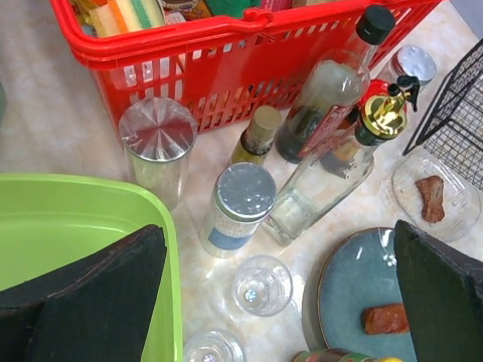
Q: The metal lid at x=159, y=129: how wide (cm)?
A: 6.8
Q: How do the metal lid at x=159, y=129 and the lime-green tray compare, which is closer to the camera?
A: metal lid
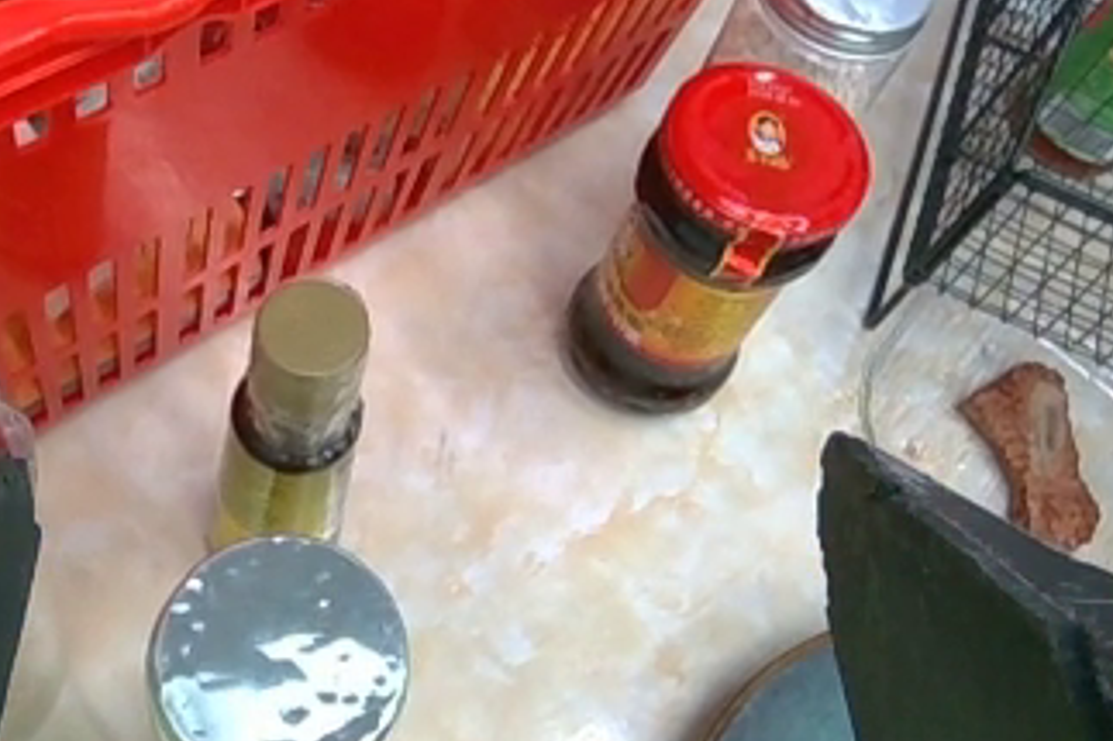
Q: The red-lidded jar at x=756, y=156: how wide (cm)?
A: 5.3
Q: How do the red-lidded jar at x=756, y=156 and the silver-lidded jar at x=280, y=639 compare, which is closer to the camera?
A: silver-lidded jar
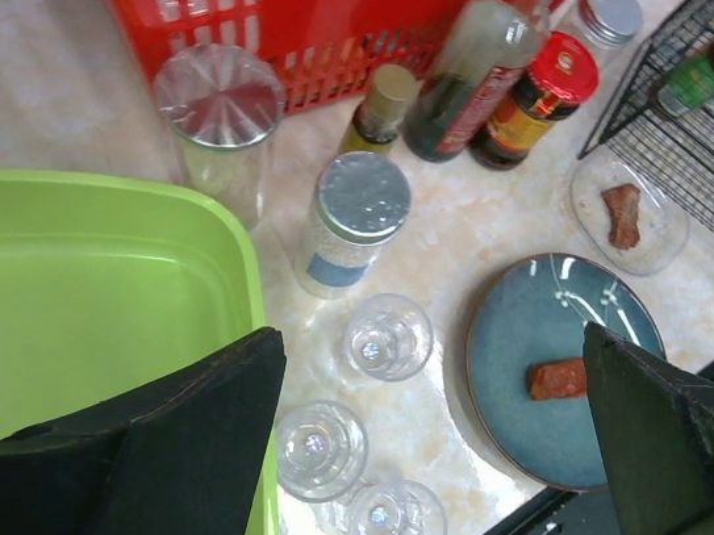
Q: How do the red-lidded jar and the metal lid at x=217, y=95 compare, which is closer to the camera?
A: metal lid
